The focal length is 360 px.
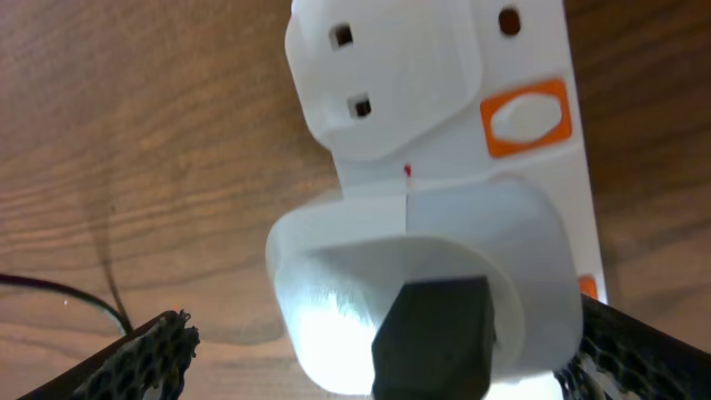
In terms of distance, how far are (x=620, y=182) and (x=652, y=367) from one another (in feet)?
0.207

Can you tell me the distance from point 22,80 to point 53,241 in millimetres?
85

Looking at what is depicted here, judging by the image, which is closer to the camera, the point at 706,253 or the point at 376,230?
the point at 376,230

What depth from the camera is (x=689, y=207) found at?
10.3 centimetres

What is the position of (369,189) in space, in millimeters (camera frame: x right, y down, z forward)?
(5, -3, 104)

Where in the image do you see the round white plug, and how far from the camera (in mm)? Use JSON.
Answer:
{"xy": [333, 289], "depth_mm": 78}

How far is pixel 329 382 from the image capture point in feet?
0.302

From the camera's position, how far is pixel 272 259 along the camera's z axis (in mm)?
86

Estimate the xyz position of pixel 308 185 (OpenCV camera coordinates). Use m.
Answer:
(-0.017, -0.005, 0.138)

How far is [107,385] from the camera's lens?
0.209 feet

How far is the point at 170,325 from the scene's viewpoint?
85 millimetres

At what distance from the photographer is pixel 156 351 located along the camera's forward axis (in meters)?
0.078

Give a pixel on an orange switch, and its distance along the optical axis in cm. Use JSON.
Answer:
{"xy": [528, 117], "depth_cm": 8.9}

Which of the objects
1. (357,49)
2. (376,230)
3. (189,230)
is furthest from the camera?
(189,230)

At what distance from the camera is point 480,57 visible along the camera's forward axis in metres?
0.085

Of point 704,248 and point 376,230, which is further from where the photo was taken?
point 704,248

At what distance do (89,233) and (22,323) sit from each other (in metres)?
0.106

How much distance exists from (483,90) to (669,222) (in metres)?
0.072

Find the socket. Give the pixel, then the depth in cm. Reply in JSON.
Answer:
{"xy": [444, 100], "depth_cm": 8.9}

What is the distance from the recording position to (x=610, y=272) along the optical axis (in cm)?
11.4
